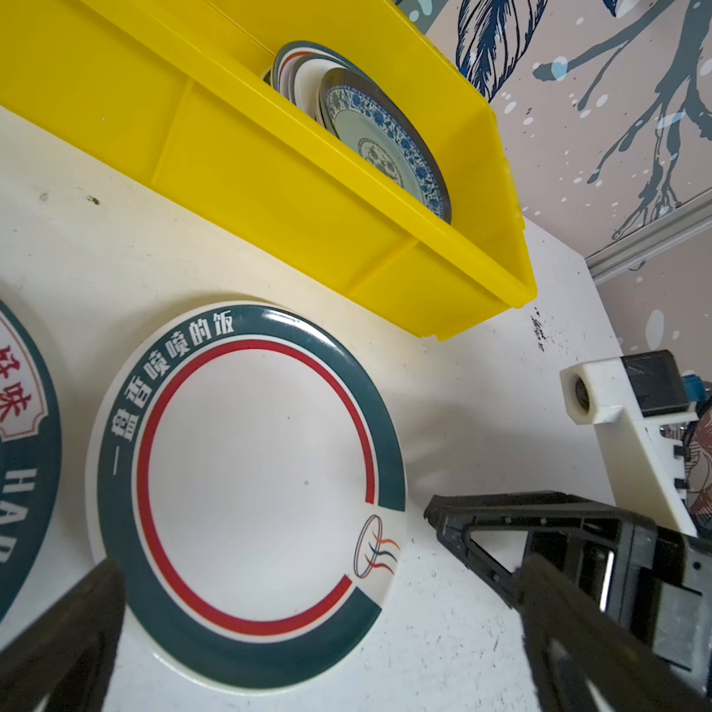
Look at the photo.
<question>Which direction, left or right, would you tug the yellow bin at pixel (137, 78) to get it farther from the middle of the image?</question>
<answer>left</answer>
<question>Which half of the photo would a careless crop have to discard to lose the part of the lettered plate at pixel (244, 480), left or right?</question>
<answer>left</answer>
